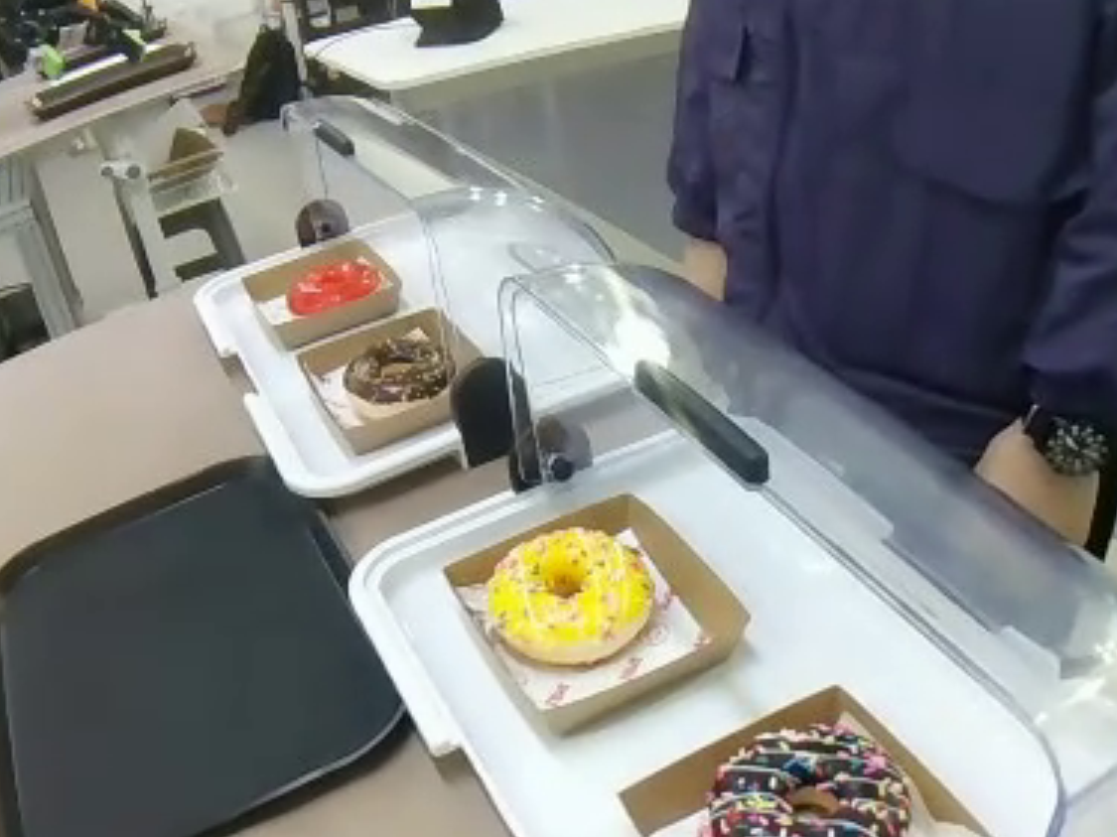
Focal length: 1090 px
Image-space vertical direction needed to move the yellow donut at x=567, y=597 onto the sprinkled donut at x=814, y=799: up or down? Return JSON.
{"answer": "down"}
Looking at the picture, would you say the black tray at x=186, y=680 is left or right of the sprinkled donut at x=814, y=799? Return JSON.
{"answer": "left"}
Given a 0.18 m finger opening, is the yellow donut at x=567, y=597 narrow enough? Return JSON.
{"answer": true}
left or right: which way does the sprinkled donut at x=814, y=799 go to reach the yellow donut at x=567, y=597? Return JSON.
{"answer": "left"}
